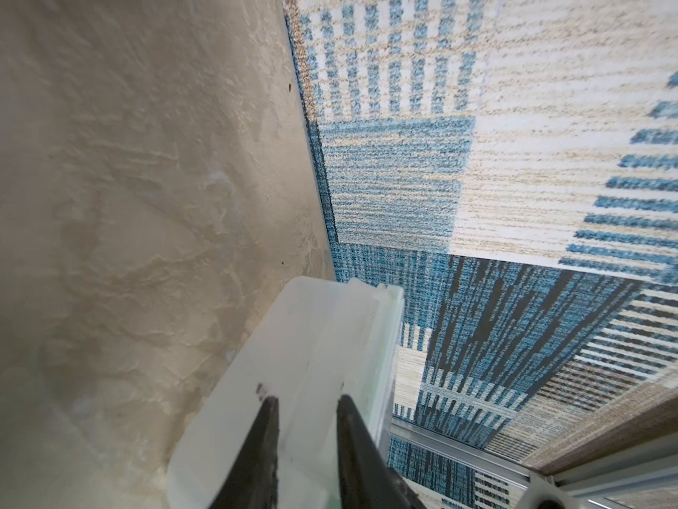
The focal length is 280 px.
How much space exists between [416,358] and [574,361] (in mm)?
191

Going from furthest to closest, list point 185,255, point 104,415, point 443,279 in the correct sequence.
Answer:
point 443,279 > point 185,255 > point 104,415

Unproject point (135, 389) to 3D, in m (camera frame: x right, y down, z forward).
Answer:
(-0.069, 0.042, 0.090)

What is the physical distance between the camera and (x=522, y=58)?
154 mm

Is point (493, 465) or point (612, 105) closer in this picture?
point (612, 105)

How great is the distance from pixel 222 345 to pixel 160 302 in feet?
0.146

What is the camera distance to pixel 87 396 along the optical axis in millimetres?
76

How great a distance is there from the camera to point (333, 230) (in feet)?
1.008

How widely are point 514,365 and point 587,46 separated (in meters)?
0.359

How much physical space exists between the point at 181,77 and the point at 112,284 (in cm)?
6.9

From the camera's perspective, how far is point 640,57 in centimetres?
14.4

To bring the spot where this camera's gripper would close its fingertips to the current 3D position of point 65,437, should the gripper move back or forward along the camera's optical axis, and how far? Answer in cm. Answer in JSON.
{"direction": "back", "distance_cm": 2.5}

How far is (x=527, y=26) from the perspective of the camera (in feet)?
0.471

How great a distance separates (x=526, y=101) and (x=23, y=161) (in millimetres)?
217

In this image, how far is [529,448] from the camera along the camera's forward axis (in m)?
0.573

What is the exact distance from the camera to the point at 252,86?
0.132 meters

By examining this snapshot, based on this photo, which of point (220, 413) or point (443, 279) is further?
point (443, 279)

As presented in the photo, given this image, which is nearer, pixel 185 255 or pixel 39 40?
pixel 39 40

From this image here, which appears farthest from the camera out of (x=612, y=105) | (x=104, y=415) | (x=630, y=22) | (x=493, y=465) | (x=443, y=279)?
(x=493, y=465)

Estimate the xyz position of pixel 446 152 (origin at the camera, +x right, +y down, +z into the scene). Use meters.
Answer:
(0.074, -0.067, 0.206)

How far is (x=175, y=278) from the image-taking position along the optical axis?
0.101 metres

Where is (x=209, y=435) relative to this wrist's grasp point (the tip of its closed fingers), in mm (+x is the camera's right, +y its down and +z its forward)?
(-44, 22, 18)

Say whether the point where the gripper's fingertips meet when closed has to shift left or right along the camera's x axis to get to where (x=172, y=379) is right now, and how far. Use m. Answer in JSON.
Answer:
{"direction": "left", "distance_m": 0.055}

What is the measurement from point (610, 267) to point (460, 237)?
0.108 m

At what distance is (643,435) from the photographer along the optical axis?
0.409 meters

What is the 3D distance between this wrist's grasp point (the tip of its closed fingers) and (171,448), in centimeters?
6.4

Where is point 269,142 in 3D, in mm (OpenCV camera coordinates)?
(-39, -58, 152)
